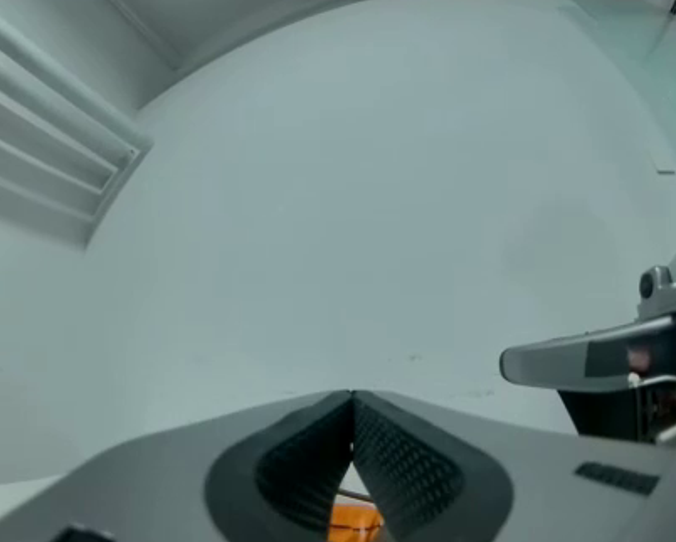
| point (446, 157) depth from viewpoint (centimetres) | 52.8 |
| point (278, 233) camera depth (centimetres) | 60.3 |
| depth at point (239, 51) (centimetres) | 93.6 |
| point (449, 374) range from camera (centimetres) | 42.4 |
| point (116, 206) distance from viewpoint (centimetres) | 88.8 |
